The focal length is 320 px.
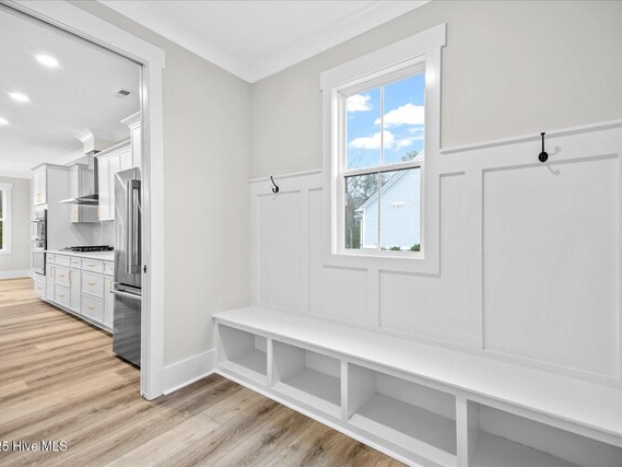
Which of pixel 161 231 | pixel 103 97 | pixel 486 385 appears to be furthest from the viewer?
pixel 103 97

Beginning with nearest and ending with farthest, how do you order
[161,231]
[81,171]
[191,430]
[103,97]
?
[191,430] < [161,231] < [103,97] < [81,171]

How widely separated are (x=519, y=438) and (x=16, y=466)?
2595 mm

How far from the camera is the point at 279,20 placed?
7.59ft

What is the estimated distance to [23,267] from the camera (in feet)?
27.6

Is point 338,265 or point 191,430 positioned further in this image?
point 338,265

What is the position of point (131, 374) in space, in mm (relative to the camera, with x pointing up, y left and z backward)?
(-1187, 1508, -2690)

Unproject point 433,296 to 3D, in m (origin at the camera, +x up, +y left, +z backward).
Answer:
(-0.39, -0.76, -1.94)

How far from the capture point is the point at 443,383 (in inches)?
58.3

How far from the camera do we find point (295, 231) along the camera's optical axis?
8.78 ft

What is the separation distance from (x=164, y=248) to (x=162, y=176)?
20.9 inches

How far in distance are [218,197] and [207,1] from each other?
1.39 meters

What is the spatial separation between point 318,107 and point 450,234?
56.3 inches

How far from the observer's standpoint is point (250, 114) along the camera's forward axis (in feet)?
9.93

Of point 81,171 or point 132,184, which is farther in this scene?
point 81,171

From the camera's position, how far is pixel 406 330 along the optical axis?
205cm

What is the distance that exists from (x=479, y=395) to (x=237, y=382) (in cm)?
178

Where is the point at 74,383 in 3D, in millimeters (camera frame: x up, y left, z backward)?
(-1188, 1871, -2545)

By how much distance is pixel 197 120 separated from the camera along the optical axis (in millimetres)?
2573

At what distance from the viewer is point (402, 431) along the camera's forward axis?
69.0 inches

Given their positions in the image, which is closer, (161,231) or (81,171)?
(161,231)

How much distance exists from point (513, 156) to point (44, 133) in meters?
6.36

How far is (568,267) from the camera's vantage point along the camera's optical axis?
1.53 m
